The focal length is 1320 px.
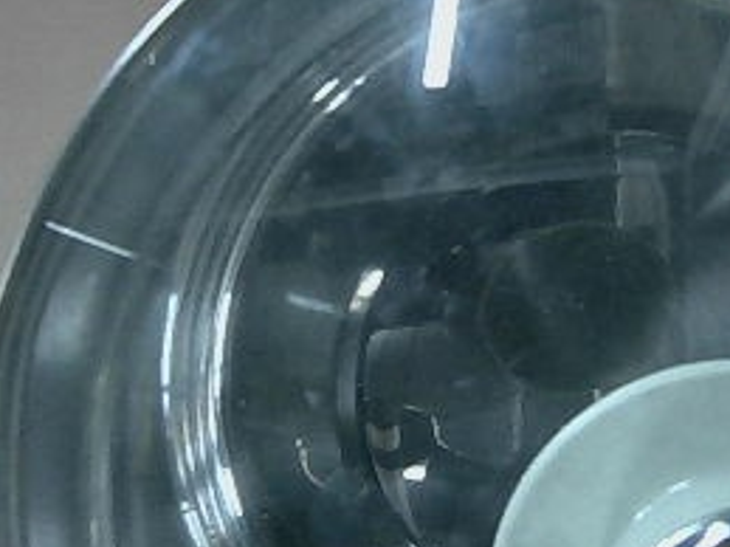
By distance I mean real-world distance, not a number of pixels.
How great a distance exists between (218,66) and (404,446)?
0.127 m

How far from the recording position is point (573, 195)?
11.87 inches

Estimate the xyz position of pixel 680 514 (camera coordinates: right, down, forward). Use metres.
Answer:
(0.041, 0.032, 0.170)

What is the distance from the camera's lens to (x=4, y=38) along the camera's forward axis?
35.2 centimetres

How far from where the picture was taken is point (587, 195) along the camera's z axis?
30.1 centimetres

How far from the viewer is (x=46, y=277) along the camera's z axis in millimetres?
223

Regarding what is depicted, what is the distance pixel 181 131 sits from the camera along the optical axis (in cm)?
23.0

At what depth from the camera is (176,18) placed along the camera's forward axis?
8.76 inches

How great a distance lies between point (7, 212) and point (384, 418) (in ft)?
0.390

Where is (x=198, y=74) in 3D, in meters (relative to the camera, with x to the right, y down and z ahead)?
(-0.028, -0.034, 0.228)

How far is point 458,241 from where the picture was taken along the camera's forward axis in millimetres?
306

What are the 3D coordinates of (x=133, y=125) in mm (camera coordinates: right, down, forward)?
(-39, -25, 226)

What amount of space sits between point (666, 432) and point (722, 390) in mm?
11

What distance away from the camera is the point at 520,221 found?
1.004 feet

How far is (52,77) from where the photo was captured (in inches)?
13.90
